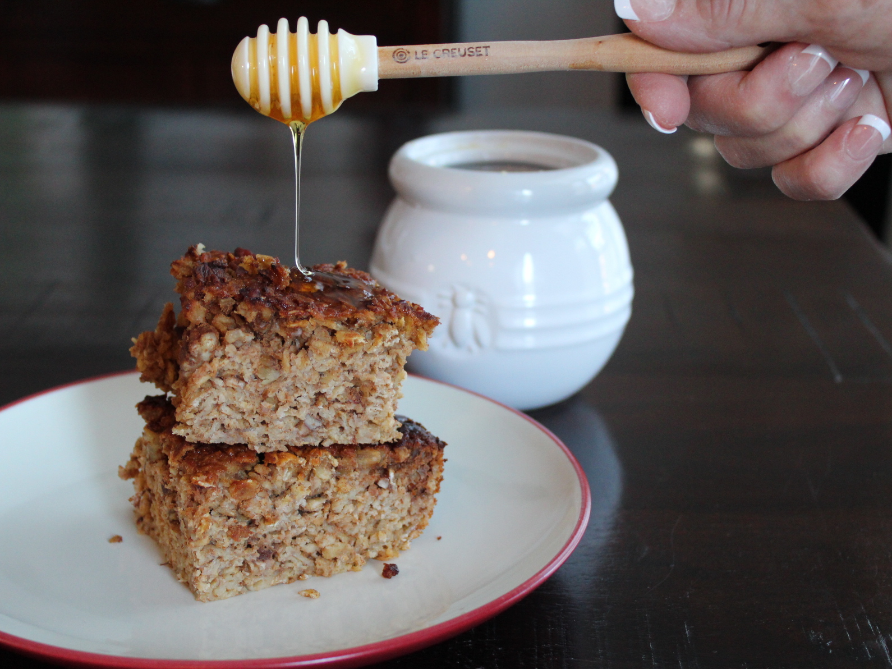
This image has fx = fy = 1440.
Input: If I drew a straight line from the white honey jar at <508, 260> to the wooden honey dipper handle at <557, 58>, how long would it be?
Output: 9.9 cm
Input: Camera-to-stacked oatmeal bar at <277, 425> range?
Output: 44.8 cm
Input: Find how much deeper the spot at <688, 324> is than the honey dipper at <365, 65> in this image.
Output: 20.3 cm
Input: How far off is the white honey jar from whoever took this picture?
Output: 52.2 cm
